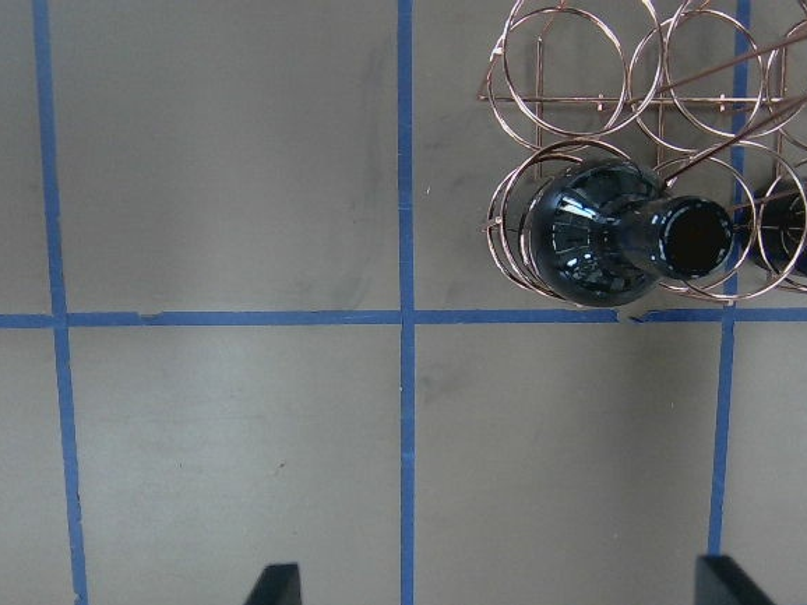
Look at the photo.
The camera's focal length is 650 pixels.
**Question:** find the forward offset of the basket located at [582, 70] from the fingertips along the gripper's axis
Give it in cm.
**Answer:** approx. 31.0 cm

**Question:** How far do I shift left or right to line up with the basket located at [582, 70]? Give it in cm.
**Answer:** 8.3 cm to the right

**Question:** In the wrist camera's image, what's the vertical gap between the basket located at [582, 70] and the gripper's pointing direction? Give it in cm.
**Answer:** 21.5 cm up

